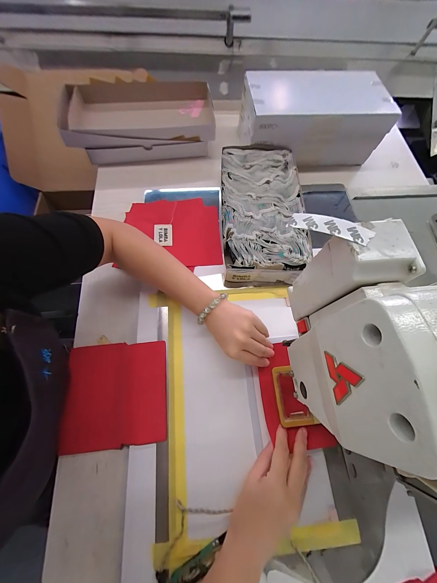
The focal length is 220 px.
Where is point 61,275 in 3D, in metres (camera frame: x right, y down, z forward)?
(-0.220, -0.022, 0.303)

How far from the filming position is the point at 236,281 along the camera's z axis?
1.323 ft

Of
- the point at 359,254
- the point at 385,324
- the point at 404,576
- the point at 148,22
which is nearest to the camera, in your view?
the point at 385,324

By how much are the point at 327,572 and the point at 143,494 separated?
249 millimetres

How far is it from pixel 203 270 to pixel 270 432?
11.14 inches

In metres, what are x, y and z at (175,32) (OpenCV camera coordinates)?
(-0.157, -0.935, 0.782)

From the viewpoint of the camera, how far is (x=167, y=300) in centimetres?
38.5

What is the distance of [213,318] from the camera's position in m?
0.32

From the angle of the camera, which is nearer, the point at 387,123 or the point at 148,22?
the point at 387,123

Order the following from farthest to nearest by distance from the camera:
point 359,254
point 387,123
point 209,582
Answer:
point 387,123, point 209,582, point 359,254

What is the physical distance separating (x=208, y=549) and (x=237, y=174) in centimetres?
60.7

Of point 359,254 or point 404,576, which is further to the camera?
point 404,576

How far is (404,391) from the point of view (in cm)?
11.5

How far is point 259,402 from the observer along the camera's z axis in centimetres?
33.5

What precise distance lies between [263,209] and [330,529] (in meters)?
0.50

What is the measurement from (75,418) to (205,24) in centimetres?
117.8

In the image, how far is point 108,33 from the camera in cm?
71.9

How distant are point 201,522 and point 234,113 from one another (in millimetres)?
874

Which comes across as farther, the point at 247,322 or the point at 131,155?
the point at 131,155

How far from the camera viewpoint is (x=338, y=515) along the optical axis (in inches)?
11.36

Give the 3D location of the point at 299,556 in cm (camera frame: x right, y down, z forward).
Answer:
(10.2, 33.4, 27.2)

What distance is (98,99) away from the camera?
1.727 feet

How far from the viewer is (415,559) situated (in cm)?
27.4
